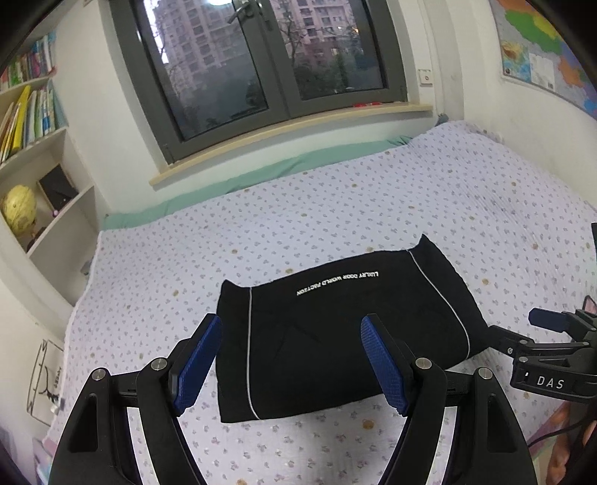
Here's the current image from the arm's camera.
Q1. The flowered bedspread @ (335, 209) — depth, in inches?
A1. 27.6 inches.

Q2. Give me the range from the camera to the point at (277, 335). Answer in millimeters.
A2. 389 millimeters.

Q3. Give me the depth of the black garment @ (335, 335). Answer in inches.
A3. 14.0 inches.

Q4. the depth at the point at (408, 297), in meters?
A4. 0.382 meters.

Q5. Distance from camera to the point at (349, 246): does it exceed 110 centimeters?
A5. No.

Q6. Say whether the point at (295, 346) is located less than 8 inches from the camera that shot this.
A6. No.

